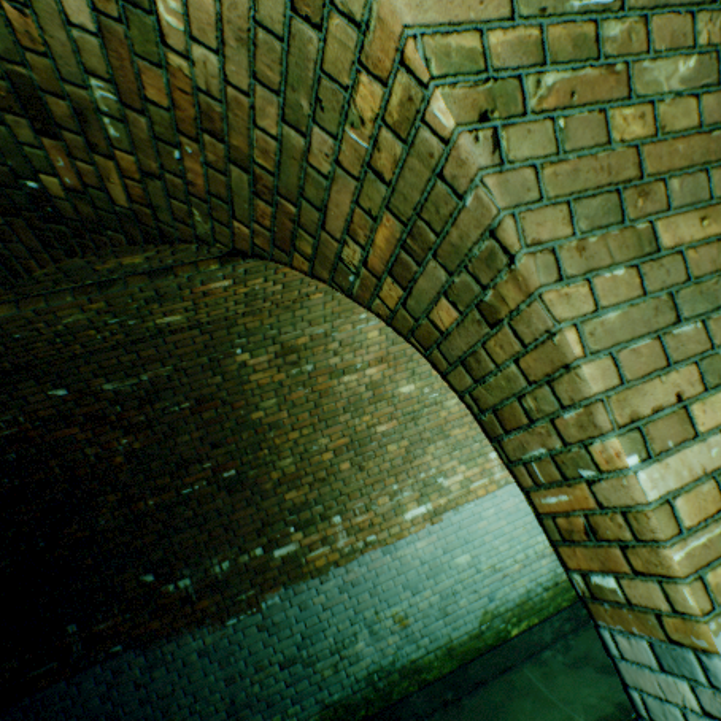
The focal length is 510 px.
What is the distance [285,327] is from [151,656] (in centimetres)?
358

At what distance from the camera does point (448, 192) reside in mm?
1247

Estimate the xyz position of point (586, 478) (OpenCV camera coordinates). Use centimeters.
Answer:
(60, 32, 129)

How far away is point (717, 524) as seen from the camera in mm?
1149

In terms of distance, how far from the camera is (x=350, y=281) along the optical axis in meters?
1.88

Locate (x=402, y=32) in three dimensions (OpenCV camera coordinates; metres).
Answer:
(0.09, -0.64, 1.06)

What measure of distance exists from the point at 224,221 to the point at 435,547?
497 centimetres

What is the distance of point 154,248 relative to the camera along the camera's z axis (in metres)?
3.19

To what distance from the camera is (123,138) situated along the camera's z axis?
75.3 inches

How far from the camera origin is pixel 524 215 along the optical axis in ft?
3.83

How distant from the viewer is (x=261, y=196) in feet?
6.01

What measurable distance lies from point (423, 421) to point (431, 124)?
528 centimetres

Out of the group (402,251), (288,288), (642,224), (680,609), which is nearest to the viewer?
(680,609)

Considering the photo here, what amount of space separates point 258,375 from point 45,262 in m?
2.53

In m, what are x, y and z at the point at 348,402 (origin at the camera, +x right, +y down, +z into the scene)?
(-0.12, 0.50, 5.84)

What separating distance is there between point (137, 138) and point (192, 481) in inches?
164

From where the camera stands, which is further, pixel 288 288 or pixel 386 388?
pixel 386 388

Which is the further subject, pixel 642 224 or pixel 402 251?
pixel 402 251

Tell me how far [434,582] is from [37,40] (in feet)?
19.0

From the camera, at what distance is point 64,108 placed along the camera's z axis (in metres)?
1.86

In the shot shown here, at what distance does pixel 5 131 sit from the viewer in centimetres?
202

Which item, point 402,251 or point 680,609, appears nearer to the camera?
point 680,609

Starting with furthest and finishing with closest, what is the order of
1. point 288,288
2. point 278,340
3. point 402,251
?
point 278,340 → point 288,288 → point 402,251
